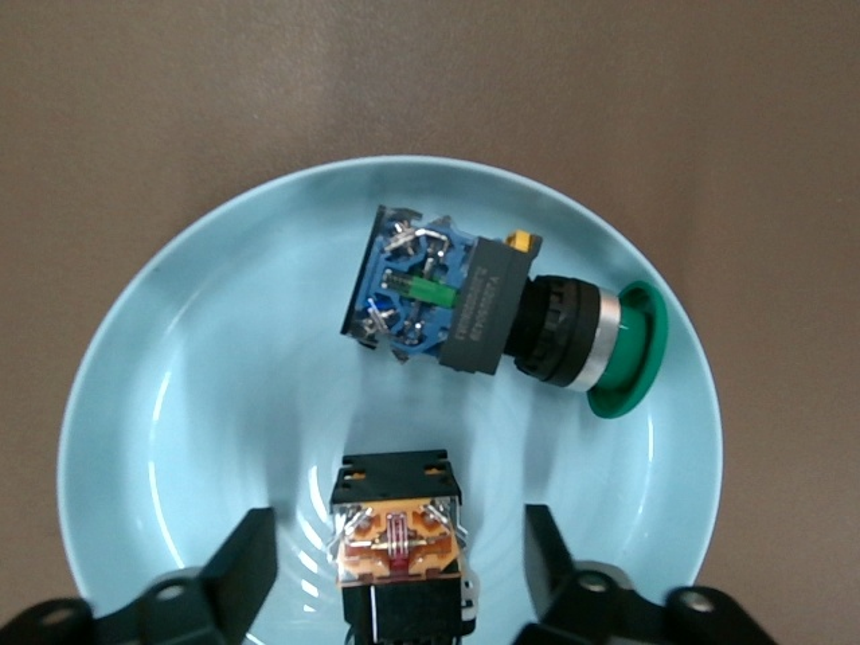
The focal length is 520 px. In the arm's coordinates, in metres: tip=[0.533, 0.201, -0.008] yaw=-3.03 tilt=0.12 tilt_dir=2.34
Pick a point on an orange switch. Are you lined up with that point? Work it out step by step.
Orange switch: pixel (399, 544)
Spot straight below the gripper: (401, 525)
Error right in the picture: about -0.001 m
Error up in the picture: about 0.010 m, after correcting for the viewing angle (in raw pixels, the point is below the landing spot)
Picture right, in the arm's axes = (cos(yaw), sin(yaw)) = (cos(-3.03), sin(-3.03)) = (-0.994, -0.111)
Picture up, in the arm's axes = (-sin(yaw), cos(yaw)) = (0.111, -0.994)
Move = error right * picture right + error up * picture up = -0.001 * (-0.994, -0.111) + 0.010 * (0.111, -0.994) = (0.002, -0.010) m
New position = tip + move = (0.533, 0.201) + (0.002, -0.010) = (0.535, 0.191) m
Distance to move = sqrt(0.002^2 + (-0.010)^2) = 0.010 m
Lined up (within 0.02 m)? 0.010 < 0.02, so yes
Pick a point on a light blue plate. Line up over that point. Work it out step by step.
Light blue plate: pixel (161, 403)
Spot straight below the gripper: (401, 525)
Error right in the picture: about -0.069 m
Error up in the picture: about 0.043 m
Picture right, in the arm's axes = (cos(yaw), sin(yaw)) = (cos(-3.03), sin(-3.03)) = (-0.994, -0.111)
Picture up, in the arm's axes = (-sin(yaw), cos(yaw)) = (0.111, -0.994)
Move = error right * picture right + error up * picture up = -0.069 * (-0.994, -0.111) + 0.043 * (0.111, -0.994) = (0.073, -0.035) m
New position = tip + move = (0.533, 0.201) + (0.073, -0.035) = (0.606, 0.166) m
Distance to move = sqrt(0.073^2 + (-0.035)^2) = 0.081 m
Lined up to begin with (within 0.02 m)? 0.081 >= 0.02, so no
